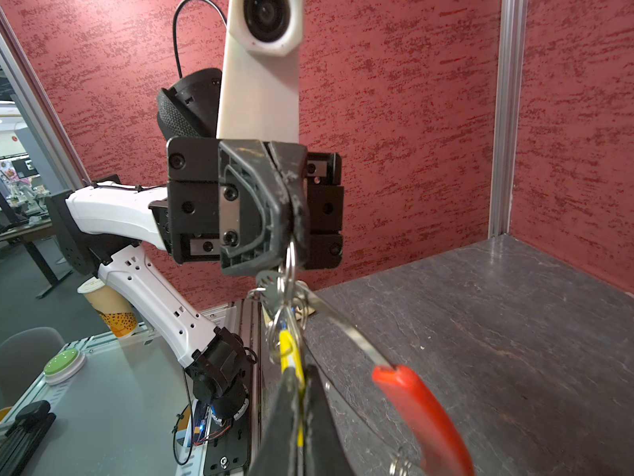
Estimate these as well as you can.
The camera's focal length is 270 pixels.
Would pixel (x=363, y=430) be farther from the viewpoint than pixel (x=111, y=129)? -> no
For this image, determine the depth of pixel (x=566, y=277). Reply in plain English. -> Judging by eye, pixel (x=566, y=277) is 615 mm from the camera.
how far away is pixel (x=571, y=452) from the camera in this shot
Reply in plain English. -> The depth of pixel (x=571, y=452) is 365 mm.
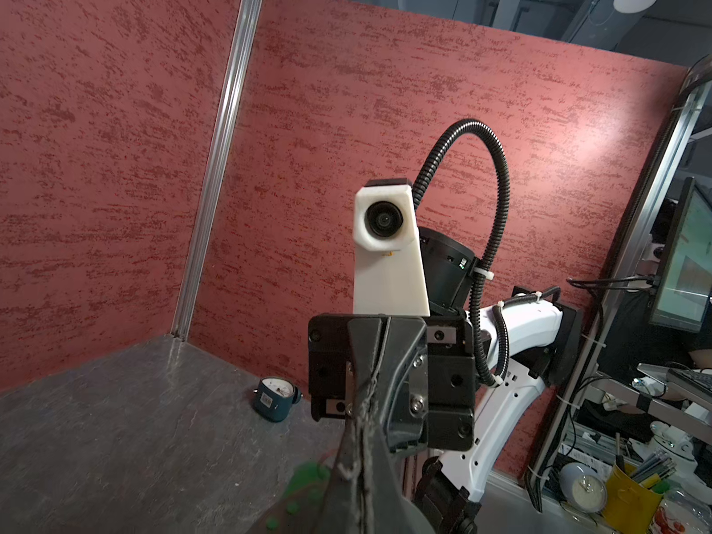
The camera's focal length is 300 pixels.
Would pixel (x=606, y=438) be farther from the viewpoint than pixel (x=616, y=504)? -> yes
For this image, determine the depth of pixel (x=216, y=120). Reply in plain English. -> Judging by eye, pixel (x=216, y=120) is 824 mm from the camera.
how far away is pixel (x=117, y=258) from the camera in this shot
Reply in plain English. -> The depth of pixel (x=117, y=258) is 681 mm.
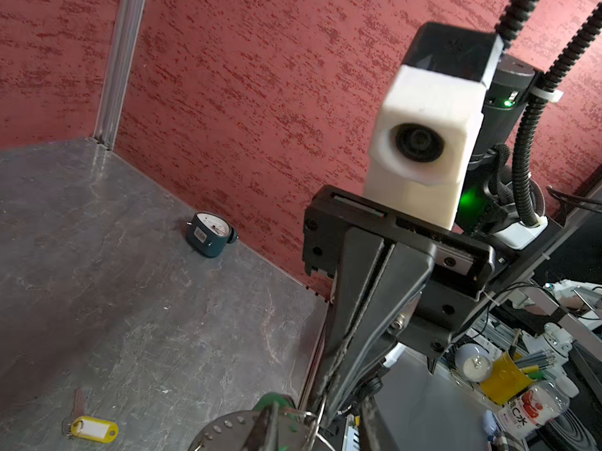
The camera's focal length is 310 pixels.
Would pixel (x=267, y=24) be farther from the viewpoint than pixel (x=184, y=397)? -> yes
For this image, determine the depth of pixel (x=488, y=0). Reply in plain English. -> Judging by eye, pixel (x=488, y=0) is 562 mm from the camera.
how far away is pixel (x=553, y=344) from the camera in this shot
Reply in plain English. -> The depth of pixel (x=553, y=344) is 1078 mm.
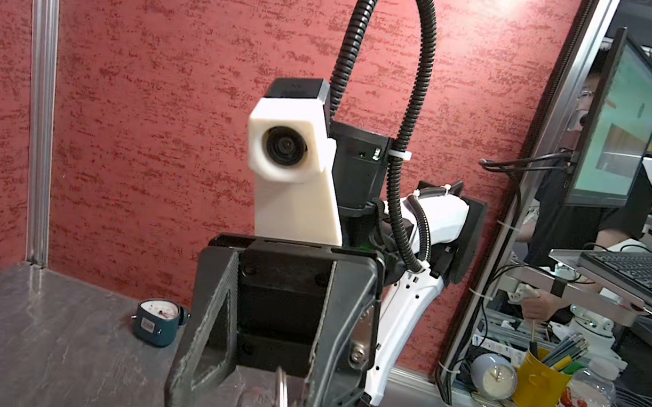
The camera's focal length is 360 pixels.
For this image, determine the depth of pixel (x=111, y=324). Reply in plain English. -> Judging by eye, pixel (x=111, y=324) is 676 mm from the camera.
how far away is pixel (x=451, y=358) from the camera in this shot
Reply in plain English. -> The depth of pixel (x=451, y=358) is 817 mm.
